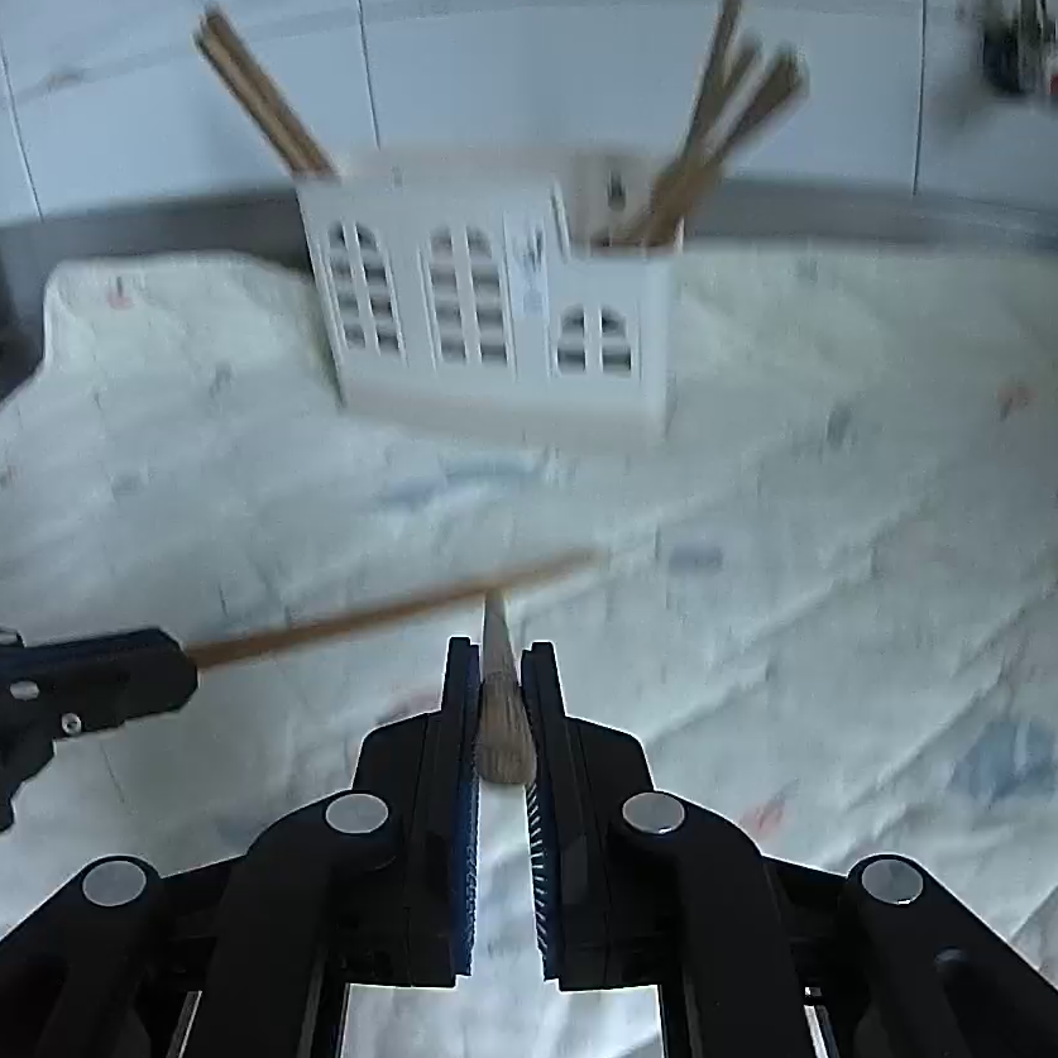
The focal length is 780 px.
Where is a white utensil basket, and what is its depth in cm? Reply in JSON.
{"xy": [474, 307], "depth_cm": 37.2}
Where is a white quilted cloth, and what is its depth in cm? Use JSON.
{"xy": [903, 593], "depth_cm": 29.0}
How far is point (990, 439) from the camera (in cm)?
36.8
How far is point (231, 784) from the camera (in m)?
0.25
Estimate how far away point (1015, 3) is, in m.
0.30
